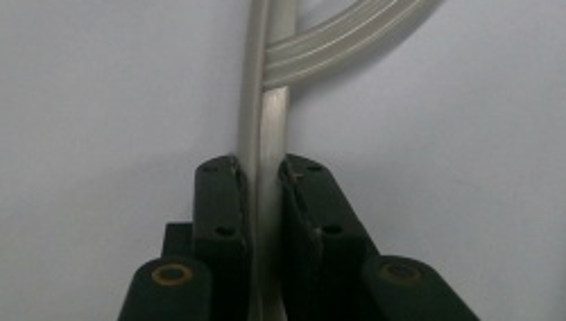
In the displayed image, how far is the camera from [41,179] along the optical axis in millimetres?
103

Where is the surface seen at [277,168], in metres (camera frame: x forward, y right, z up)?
(0.093, -0.001, -0.001)

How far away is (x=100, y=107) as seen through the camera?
0.106 m

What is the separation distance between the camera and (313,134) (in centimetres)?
10.9

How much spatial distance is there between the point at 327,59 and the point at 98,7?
5.3cm

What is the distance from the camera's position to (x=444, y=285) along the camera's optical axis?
0.069 metres

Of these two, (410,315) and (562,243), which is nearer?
(410,315)

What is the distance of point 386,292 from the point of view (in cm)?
6.8

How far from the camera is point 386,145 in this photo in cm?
11.3

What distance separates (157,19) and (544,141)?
0.295 feet

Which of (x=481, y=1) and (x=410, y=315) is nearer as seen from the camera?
(x=410, y=315)

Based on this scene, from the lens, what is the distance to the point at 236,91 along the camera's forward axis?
0.352 feet

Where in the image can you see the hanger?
(266, 141)

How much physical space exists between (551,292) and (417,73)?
55 mm

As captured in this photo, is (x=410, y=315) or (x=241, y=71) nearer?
(x=410, y=315)

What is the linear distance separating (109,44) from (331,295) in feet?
0.241

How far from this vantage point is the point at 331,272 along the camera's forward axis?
0.074 m

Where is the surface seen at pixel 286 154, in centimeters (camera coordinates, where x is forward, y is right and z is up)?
(9.4, 0.0, 0.1)
